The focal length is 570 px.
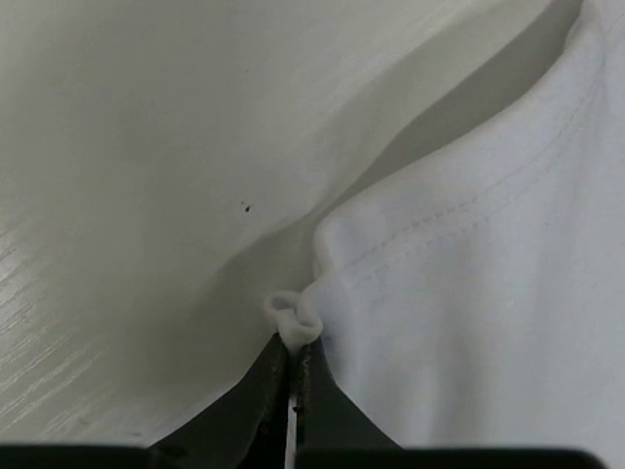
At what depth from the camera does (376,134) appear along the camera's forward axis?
14.6 cm

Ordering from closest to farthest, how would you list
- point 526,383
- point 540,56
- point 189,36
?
point 189,36 → point 540,56 → point 526,383

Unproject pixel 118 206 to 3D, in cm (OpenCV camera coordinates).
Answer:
(-4.4, -0.6, 13.0)

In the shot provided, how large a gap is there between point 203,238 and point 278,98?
3.8 centimetres

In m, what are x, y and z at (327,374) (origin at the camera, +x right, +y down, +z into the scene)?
(0.003, 0.028, 0.110)

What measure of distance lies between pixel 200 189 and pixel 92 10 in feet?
0.140

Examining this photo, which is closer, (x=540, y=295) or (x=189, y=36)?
(x=189, y=36)

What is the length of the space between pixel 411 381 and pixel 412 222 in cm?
4.8

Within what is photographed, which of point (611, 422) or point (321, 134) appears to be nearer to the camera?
point (321, 134)

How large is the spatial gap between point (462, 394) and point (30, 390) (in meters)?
0.119

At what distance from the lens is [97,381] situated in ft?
0.448

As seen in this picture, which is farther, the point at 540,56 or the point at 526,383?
the point at 526,383

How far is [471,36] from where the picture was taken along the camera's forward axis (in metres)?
0.148

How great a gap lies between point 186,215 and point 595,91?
117mm

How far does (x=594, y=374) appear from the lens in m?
0.186

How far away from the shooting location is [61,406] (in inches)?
5.31

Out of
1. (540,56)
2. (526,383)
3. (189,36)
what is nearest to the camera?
(189,36)

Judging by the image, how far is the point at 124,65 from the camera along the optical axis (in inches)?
4.88

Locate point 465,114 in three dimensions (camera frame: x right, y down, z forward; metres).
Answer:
(0.041, -0.032, 0.152)

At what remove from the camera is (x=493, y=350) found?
0.547 feet

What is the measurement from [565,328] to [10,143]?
16.3cm

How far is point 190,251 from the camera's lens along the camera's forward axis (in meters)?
0.137

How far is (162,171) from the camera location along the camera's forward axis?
0.131m
